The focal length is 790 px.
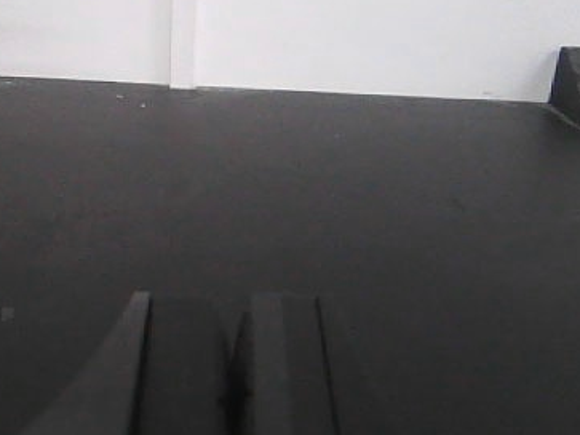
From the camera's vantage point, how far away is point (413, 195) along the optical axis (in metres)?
0.652

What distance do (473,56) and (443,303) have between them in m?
0.481

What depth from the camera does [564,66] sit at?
89.8 cm

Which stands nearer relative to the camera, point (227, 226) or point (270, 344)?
point (270, 344)

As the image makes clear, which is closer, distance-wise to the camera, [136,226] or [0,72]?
[136,226]

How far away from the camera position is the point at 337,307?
488mm

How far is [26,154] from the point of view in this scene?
0.666 metres

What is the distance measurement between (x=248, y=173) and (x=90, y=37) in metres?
0.313

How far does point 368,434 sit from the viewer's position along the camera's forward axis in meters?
0.092

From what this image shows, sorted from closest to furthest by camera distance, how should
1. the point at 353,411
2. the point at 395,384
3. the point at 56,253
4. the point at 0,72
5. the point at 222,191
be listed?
the point at 353,411 < the point at 395,384 < the point at 56,253 < the point at 222,191 < the point at 0,72

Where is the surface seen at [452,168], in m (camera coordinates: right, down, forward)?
(0.145, -0.044, 0.718)

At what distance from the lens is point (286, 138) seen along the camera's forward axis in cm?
75.6

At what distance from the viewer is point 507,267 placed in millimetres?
552

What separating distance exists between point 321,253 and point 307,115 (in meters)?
0.305

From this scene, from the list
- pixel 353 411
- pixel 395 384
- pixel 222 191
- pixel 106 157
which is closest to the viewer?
pixel 353 411

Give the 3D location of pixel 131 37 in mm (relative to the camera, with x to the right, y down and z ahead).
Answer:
(-177, -201, 863)

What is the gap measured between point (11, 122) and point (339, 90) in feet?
1.218

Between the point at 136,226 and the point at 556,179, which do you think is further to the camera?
the point at 556,179

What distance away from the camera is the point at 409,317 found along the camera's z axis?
1.593 ft

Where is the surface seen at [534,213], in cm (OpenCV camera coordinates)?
(19.1, -0.4, 64.0)

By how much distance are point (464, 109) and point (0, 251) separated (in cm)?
55.2

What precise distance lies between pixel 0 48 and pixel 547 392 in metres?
0.681

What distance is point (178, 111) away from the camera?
803 mm
